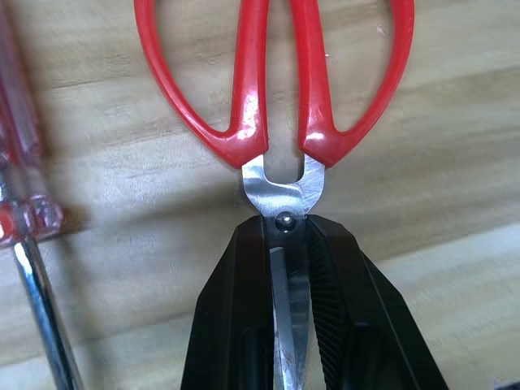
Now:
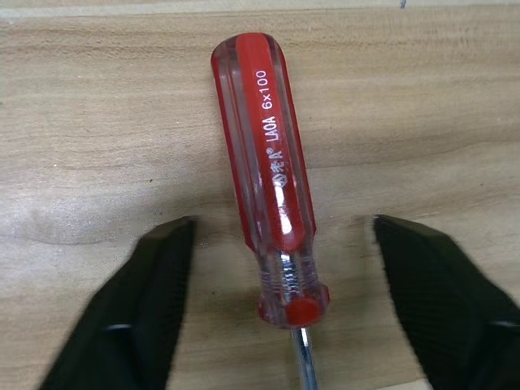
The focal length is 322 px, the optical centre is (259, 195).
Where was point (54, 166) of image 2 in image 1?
out of view
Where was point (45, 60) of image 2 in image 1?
out of view
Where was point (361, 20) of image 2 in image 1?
out of view
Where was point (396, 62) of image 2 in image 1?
out of view
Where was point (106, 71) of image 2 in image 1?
out of view
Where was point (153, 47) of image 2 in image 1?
out of view
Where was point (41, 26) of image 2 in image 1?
out of view
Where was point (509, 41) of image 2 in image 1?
out of view
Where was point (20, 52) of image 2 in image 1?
out of view
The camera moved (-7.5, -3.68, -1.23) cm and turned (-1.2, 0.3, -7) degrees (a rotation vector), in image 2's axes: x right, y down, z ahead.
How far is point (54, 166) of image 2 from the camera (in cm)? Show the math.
In image 1: out of view, so can't triangulate
Estimated depth ≈ 10.1 cm
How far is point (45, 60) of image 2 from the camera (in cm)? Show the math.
In image 1: out of view, so can't triangulate
Estimated depth ≈ 10.2 cm
